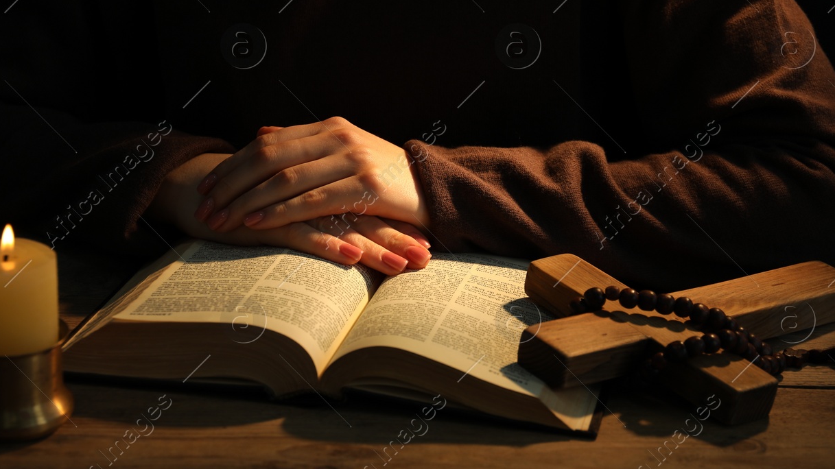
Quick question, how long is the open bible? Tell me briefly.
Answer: Looks like 32.3 centimeters.
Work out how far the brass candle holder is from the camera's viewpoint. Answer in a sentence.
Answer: The depth is 77.4 centimeters.
